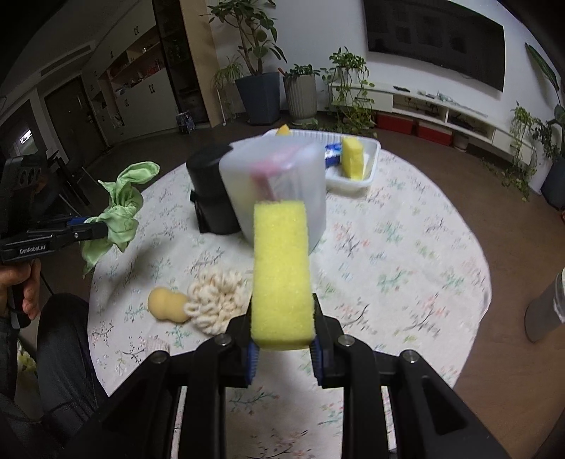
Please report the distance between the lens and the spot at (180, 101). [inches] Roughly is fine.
80 in
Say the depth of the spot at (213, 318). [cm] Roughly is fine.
19 cm
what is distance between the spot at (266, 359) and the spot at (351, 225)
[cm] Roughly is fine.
21 cm
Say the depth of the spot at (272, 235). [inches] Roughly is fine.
4 in
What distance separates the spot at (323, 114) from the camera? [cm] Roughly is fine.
177 cm
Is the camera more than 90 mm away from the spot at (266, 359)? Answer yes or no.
Yes
